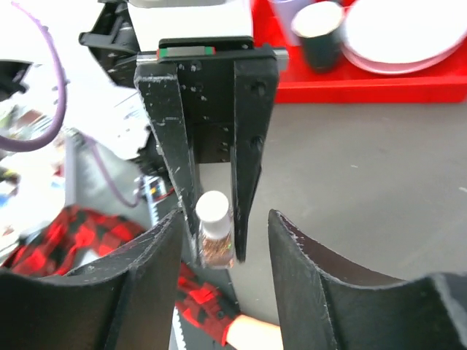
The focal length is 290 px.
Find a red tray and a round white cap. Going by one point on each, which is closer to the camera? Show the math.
Red tray: pixel (440, 84), depth ≈ 42.6 cm
Round white cap: pixel (213, 205), depth ≈ 14.2 cm
Depths: 14.2 < 42.6
Closer to the camera: round white cap
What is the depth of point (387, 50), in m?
0.508
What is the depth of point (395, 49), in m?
0.503
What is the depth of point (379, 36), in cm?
52.4
